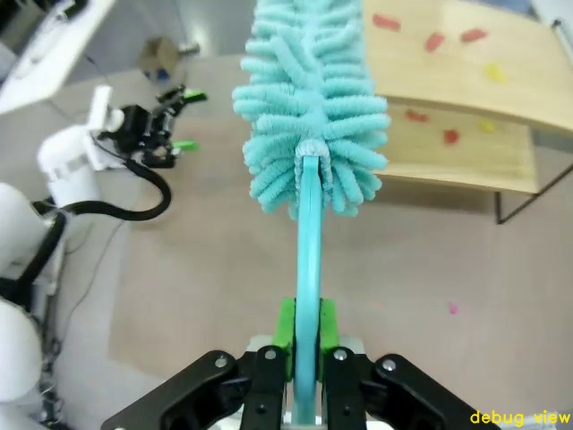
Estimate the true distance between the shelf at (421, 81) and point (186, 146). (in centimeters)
35.1
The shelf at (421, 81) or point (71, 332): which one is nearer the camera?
shelf at (421, 81)
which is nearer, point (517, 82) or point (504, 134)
point (517, 82)
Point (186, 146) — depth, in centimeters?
47.9
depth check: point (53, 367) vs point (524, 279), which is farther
point (53, 367)
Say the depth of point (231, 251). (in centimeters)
63.3
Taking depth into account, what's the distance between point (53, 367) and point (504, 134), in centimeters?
247.1
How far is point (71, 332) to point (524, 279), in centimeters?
220.2
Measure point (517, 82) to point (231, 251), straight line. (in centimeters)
55.8
